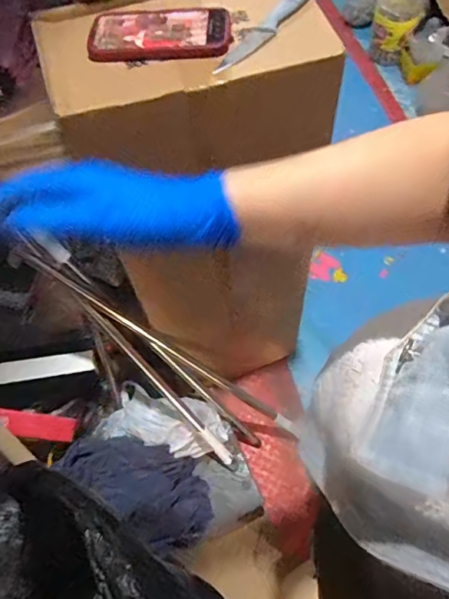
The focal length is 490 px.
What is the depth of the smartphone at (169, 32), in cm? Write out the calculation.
Edge pixels: (88, 37), (232, 34)
Real span across the line of sight ≈ 17.1 cm
Apparent span = √((232 - 88)² + (37 - 34)²) = 144 px
Distance from the camera = focal length · real span / apparent span = 490 · 17.1 / 144 = 58.2 cm
